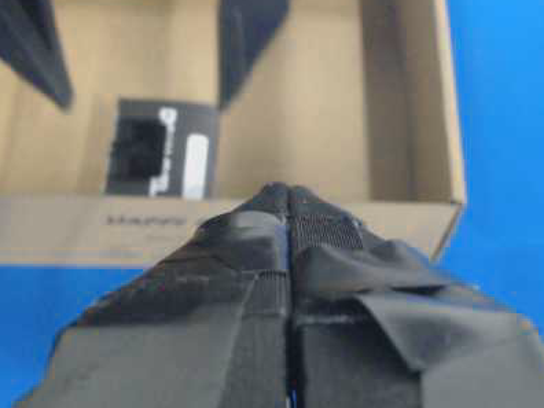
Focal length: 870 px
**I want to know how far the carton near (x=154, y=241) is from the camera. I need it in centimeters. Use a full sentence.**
The carton near (x=154, y=241) is at a depth of 37.4 cm.

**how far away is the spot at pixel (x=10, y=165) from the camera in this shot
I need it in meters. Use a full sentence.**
Seen from the camera, the spot at pixel (x=10, y=165) lies at a depth of 0.411 m.

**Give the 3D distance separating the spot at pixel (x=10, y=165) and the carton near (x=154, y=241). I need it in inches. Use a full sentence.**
The vector from the spot at pixel (x=10, y=165) to the carton near (x=154, y=241) has a length of 3.5 in.

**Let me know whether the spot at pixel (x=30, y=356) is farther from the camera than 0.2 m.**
Yes.

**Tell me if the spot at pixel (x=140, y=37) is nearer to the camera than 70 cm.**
Yes.

